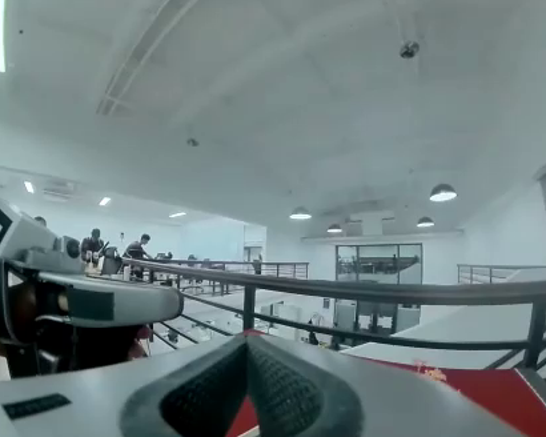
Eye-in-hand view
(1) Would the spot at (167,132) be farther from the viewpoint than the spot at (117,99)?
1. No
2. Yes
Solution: 2.
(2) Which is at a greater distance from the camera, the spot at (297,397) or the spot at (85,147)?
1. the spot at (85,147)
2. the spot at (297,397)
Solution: 1.
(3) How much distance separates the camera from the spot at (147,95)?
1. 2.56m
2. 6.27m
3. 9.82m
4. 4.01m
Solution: 1.
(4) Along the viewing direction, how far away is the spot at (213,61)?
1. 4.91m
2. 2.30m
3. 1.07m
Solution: 2.
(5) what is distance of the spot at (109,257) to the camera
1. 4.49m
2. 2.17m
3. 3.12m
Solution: 2.
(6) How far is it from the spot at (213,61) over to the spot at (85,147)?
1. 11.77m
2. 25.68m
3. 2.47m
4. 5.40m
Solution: 3.
